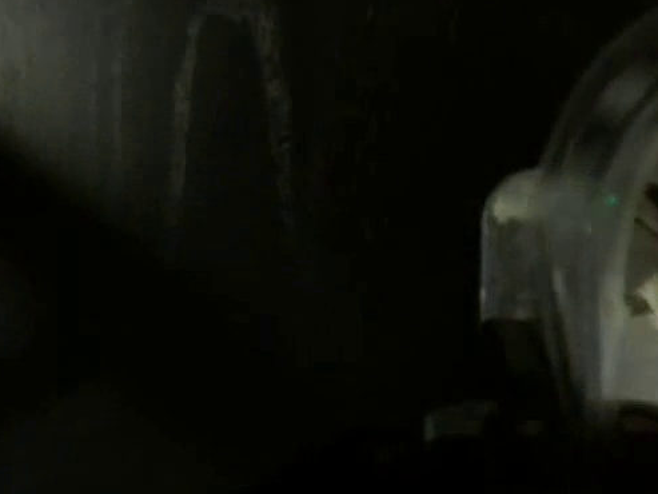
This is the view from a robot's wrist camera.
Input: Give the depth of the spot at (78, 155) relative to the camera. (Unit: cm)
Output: ~35.8 centimetres.
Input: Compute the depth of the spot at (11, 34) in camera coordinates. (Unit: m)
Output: ~0.333 metres.
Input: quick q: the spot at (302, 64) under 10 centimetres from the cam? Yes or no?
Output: No.
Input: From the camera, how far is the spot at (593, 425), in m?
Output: ~0.129 metres.
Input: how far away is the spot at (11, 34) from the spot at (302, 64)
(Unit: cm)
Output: ~9.8 centimetres.
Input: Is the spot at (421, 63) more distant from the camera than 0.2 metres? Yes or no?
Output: Yes.
